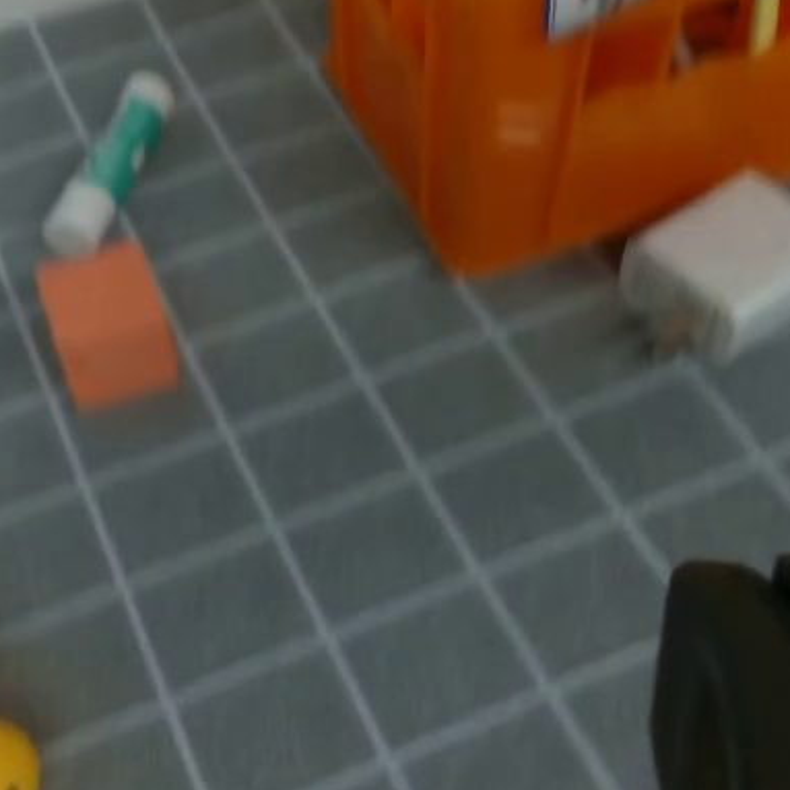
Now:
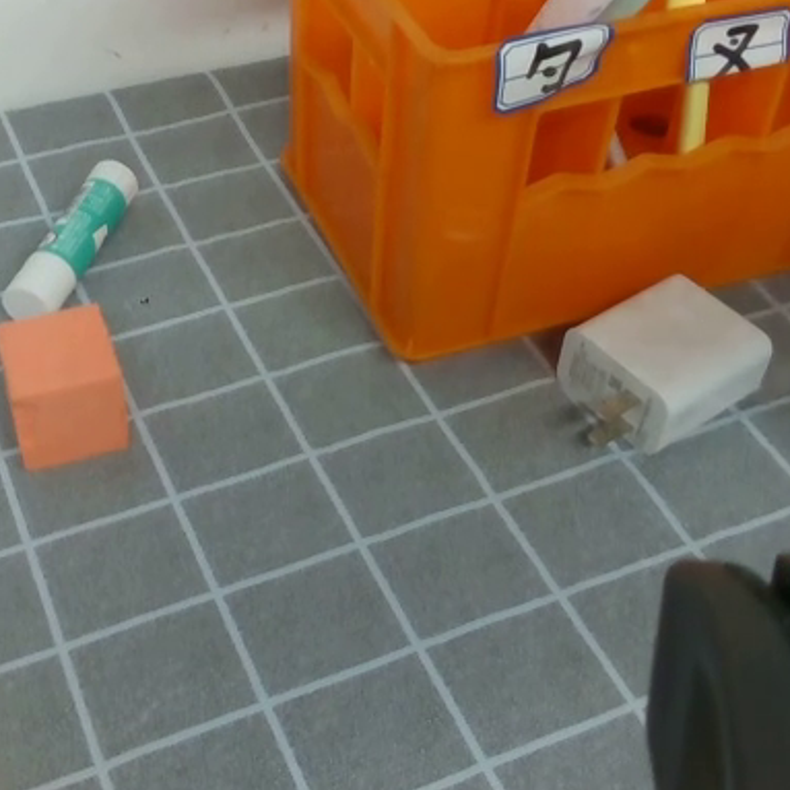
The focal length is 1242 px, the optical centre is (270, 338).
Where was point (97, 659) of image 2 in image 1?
[159, 597]
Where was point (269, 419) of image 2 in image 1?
[319, 343]
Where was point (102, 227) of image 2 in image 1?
[139, 148]
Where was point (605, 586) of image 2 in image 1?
[669, 503]
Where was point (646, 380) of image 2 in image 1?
[712, 293]
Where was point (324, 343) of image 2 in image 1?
[374, 259]
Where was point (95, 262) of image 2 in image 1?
[135, 185]
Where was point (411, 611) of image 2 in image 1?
[470, 537]
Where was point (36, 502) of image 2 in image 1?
[89, 439]
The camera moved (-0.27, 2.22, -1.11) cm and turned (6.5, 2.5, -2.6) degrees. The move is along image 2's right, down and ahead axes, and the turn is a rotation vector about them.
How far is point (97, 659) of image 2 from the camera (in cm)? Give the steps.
Same point in image 1: (159, 597)
Lens distortion: small
Without the rotation = (159, 597) rotated by (-6.5, -2.5, 2.6) degrees = (84, 743)
Shift in y = 743 − 659 = 84 px
Pixels from centre = 743 − 338 = 405 px
Depth = (focal length × move down − pixels from centre × move ahead) / shift = (1242 × 2.22 − 405 × (-1.11)) / 84 = (2757.24 − (-449.55)) / 84 = 3206.79 / 84 = 38.2 cm
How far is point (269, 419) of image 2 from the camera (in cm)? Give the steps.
Same point in image 1: (319, 343)
Lens distortion: small
Without the rotation = (319, 343) rotated by (-6.5, -2.5, 2.6) degrees = (261, 485)
Shift in y = 485 − 419 = 66 px
Pixels from centre = 485 − 338 = 147 px
Depth = (focal length × move down − pixels from centre × move ahead) / shift = (1242 × 2.22 − 147 × (-1.11)) / 66 = (2757.24 − (-163.17)) / 66 = 2920.41 / 66 = 44.2 cm
